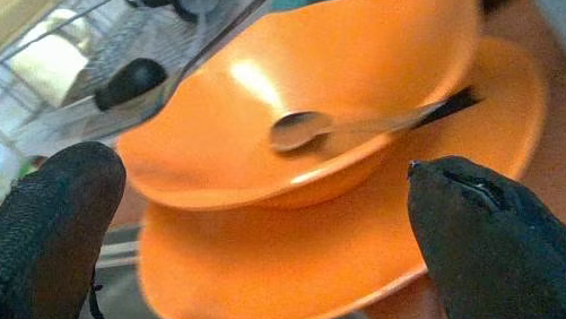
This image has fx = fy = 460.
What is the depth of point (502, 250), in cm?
6.9
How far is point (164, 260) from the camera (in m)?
0.23
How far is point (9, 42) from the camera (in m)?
0.58
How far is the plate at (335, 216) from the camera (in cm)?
19.4
